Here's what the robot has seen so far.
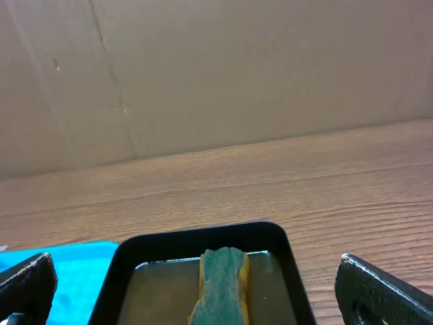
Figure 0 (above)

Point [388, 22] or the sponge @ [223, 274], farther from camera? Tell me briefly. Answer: Probably point [388, 22].
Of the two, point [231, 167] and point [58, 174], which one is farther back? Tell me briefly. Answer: The farther one is point [58, 174].
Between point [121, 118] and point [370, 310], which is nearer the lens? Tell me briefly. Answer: Should be point [370, 310].
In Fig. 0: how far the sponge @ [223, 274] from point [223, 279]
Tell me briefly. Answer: Roughly 0.6 cm in a straight line.
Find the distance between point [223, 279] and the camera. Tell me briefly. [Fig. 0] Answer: Roughly 28.2 cm from the viewpoint.
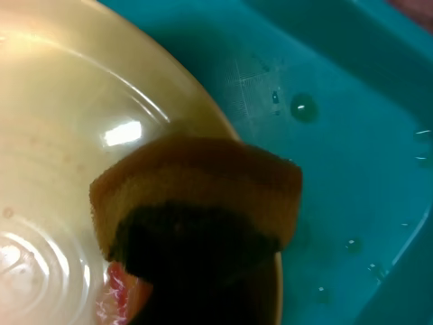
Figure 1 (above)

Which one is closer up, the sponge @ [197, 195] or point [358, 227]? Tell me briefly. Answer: The sponge @ [197, 195] is the nearer one.
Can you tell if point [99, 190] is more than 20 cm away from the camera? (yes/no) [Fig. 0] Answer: yes
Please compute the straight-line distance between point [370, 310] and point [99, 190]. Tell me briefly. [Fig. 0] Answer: Straight line: 53.0 cm.
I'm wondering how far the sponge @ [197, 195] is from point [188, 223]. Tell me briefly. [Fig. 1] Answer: Straight line: 0.8 cm.
